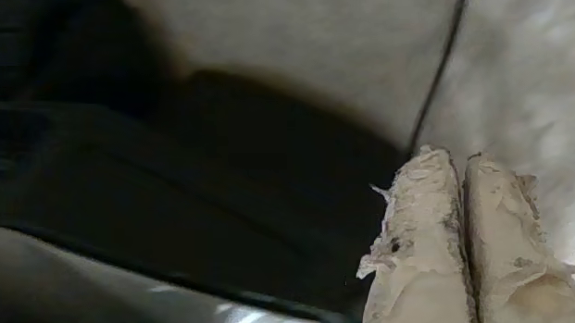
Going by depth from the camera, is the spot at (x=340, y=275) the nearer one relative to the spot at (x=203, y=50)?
Yes

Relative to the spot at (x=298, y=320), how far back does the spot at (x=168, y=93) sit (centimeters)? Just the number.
20.8

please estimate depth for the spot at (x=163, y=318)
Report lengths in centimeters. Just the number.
30.3

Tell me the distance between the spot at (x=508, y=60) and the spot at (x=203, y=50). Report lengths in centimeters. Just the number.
23.7

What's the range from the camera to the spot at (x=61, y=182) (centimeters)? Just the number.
28.4

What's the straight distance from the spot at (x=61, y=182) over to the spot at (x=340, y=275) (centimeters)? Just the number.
14.2

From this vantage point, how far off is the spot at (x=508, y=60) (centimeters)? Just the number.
41.4

